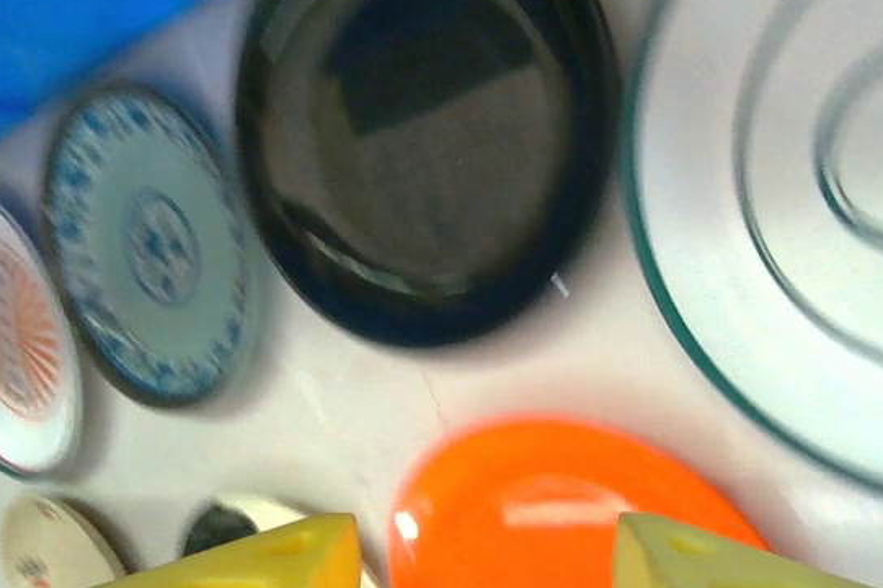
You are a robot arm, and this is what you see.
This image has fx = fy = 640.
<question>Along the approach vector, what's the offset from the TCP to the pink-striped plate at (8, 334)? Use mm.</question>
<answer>271 millimetres</answer>
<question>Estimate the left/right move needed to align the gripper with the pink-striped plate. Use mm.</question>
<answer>292 millimetres to the left</answer>
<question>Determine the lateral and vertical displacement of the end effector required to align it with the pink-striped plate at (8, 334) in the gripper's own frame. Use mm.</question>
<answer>292 millimetres to the left / 113 millimetres down</answer>
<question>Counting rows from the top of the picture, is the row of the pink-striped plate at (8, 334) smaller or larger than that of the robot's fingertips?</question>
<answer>smaller</answer>
